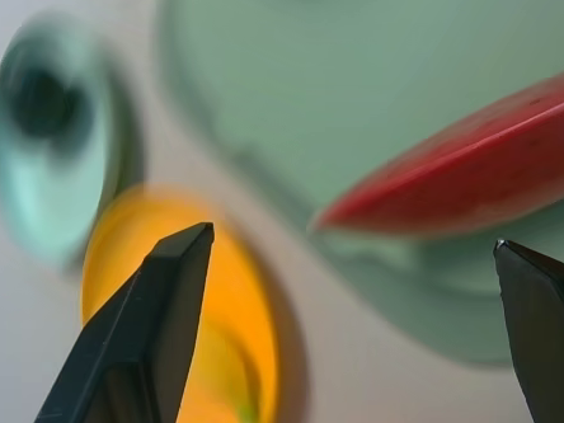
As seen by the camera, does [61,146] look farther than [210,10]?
Yes

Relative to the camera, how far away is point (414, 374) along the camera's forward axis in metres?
0.257

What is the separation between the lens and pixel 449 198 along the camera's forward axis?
0.619ft

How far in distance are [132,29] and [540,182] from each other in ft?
1.046

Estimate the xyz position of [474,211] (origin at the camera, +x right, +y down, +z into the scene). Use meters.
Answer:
(0.077, 0.000, 0.197)

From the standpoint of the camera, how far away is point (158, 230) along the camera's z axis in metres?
0.367

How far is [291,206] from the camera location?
11.84 inches

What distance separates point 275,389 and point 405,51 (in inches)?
7.95

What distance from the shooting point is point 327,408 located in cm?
29.3

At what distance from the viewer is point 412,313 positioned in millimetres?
255

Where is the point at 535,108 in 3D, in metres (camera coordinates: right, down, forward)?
(0.080, -0.033, 0.155)

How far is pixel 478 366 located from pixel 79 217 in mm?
343

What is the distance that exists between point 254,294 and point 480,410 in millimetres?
142

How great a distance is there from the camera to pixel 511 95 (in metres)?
0.208

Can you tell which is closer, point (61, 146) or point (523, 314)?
point (523, 314)

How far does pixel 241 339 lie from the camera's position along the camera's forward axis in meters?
0.324

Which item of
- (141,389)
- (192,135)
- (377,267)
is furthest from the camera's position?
(192,135)

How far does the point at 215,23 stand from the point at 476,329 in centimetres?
24.6

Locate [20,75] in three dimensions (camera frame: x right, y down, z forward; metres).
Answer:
(-0.228, -0.119, 0.449)

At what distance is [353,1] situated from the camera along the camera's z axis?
0.267 meters

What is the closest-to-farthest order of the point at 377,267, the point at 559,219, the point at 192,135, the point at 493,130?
the point at 493,130 < the point at 559,219 < the point at 377,267 < the point at 192,135

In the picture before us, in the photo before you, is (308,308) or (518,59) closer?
(518,59)

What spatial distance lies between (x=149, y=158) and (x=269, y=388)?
19.1 centimetres
